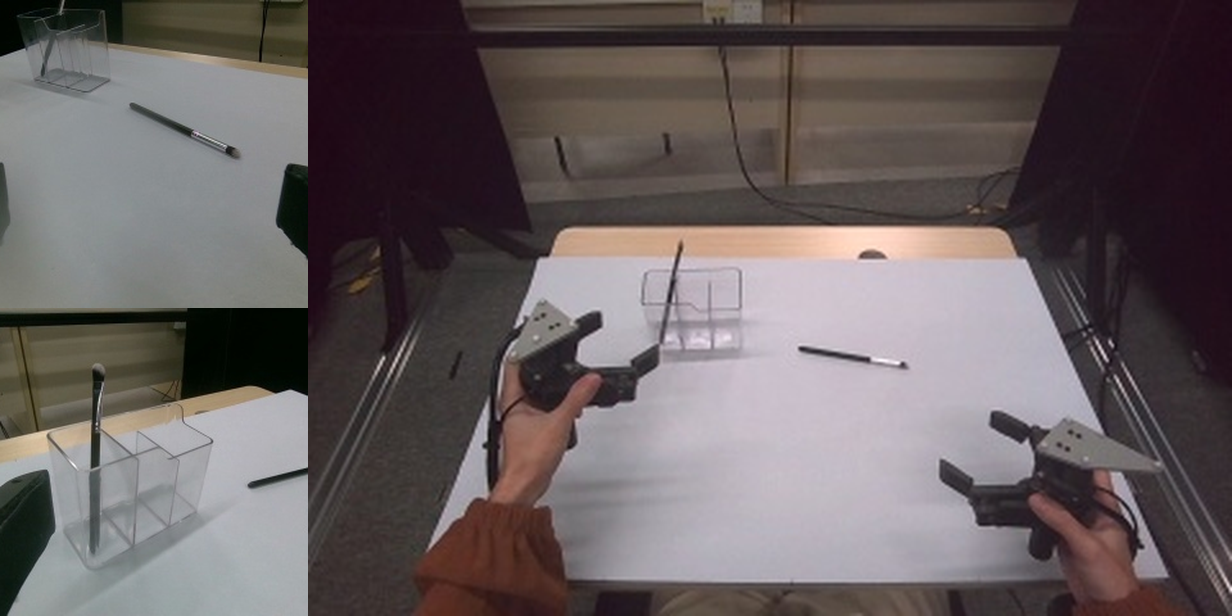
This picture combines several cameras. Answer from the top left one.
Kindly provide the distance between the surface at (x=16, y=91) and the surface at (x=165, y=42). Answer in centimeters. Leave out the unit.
134.9
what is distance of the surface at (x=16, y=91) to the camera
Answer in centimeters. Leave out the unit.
41.1
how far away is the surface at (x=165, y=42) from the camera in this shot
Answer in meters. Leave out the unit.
1.617
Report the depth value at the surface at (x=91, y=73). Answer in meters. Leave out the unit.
0.392
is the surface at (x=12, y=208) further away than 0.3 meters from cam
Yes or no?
no
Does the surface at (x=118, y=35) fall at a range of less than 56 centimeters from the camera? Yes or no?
no
